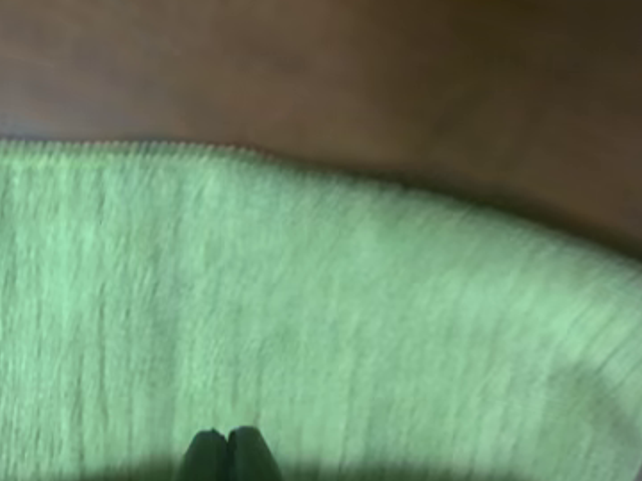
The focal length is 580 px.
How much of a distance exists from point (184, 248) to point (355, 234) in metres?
0.053

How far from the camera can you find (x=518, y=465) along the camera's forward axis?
8.40 inches

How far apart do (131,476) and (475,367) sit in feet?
0.408

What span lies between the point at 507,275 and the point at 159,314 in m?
0.111

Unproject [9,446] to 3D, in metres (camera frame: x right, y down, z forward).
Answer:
(-0.109, 0.072, 0.185)

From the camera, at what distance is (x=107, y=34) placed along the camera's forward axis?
15.9cm

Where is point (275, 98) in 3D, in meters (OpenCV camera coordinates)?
(-0.014, -0.041, 0.171)

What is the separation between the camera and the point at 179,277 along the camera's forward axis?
180 mm

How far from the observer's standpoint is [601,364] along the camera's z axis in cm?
20.6

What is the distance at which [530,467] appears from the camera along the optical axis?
213 millimetres

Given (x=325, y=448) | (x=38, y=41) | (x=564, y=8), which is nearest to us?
(x=38, y=41)

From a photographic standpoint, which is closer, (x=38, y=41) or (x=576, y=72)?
(x=38, y=41)

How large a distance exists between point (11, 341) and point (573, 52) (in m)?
0.194

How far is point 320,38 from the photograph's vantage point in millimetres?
168

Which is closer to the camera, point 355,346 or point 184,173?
point 184,173

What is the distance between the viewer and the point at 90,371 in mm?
183

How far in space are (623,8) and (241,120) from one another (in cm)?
11.1

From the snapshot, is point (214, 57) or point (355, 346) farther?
point (355, 346)

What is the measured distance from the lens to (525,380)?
20.5 cm

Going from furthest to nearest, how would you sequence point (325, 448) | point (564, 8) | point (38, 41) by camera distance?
point (325, 448) → point (564, 8) → point (38, 41)

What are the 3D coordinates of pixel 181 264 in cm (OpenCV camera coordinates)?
(-4.4, 0.8, 17.9)

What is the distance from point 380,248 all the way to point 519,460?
0.094 metres

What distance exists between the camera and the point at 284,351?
0.630 ft
